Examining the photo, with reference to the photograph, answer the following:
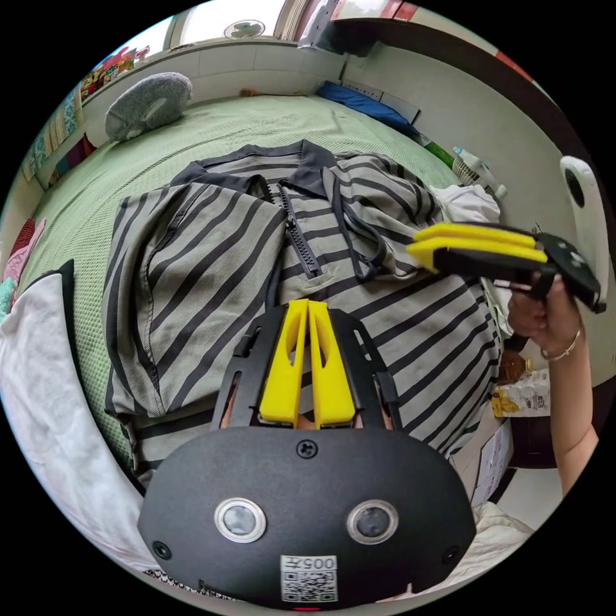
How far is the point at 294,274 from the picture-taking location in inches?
7.80

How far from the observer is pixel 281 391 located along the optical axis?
0.069 metres

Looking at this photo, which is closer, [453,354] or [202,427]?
[202,427]

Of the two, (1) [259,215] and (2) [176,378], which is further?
(1) [259,215]

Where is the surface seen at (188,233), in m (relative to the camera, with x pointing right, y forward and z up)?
(-0.150, 0.178, 0.096)

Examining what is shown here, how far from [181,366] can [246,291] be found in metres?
0.103

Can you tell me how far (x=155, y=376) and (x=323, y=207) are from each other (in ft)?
0.960

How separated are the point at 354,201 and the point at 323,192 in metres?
0.054

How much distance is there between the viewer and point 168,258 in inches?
6.13

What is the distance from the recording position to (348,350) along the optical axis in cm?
8.8

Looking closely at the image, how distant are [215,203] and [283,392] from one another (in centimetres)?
25.0

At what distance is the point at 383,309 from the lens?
20.5 cm

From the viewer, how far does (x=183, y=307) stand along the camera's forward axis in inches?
6.32

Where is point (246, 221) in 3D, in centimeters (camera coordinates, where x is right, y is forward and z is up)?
(-7.9, 19.7, 11.2)

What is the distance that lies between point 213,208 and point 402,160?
1.829 ft

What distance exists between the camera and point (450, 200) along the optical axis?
1.007ft

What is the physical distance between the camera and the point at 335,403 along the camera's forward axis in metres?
0.066

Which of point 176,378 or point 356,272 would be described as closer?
point 176,378

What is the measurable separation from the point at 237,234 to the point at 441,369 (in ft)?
1.037

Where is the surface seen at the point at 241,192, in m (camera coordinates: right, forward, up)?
(-0.095, 0.202, 0.163)

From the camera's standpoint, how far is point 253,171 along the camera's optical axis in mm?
237
